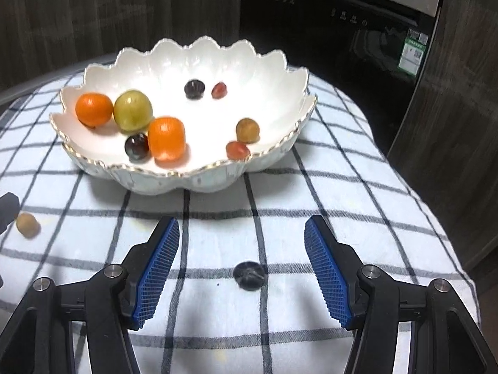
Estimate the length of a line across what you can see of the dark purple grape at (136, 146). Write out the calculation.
Real size ≈ 2.7 cm
Opposite edges: (133, 134), (140, 161)
Size in the image = √((140 - 133)² + (161 - 134)²) = 28 px
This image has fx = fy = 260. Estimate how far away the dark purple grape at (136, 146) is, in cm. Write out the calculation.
Depth = focal length · real size / size in the image = 260 · 2.7 / 28 = 25.1 cm
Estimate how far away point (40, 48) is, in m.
0.512
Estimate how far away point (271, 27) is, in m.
0.689
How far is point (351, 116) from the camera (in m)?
0.350
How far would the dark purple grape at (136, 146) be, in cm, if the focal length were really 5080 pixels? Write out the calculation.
Depth = focal length · real size / size in the image = 5080 · 2.7 / 28 = 489.9 cm
